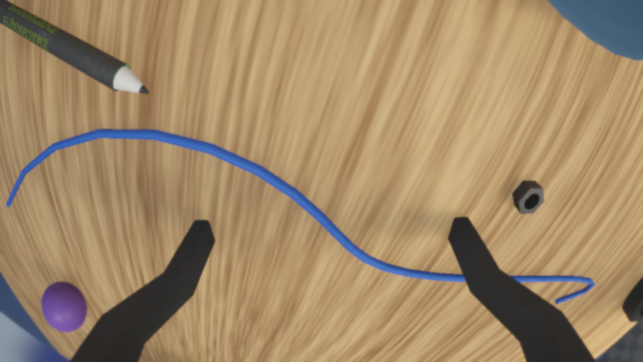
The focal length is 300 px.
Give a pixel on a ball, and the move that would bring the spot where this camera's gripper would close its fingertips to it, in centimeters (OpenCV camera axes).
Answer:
[63,307], offset (-18.6, 6.8, 2.2)

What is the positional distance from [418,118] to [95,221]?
16.5cm

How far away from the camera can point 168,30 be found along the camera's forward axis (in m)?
0.08

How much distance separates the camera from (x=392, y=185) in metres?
0.11

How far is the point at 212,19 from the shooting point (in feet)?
0.27

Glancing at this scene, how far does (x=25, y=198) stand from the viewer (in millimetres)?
126

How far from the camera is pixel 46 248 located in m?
0.15

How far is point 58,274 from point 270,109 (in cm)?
22.6

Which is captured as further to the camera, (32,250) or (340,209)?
(32,250)

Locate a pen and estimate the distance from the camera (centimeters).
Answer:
(70, 49), 7.4 centimeters

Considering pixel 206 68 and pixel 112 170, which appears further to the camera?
pixel 112 170

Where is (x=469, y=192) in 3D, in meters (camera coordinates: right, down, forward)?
(0.060, 0.005, 0.111)

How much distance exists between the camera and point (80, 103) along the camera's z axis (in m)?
0.10

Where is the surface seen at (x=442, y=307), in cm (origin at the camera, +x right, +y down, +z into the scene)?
(6.9, 7.2, 15.1)

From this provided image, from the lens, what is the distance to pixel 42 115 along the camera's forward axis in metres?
0.10

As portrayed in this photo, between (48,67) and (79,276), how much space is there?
151 mm

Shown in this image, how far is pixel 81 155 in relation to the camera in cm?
10.8

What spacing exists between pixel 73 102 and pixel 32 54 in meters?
0.04

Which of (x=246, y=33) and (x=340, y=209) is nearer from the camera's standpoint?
(x=246, y=33)

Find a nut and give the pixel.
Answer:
[531, 201]
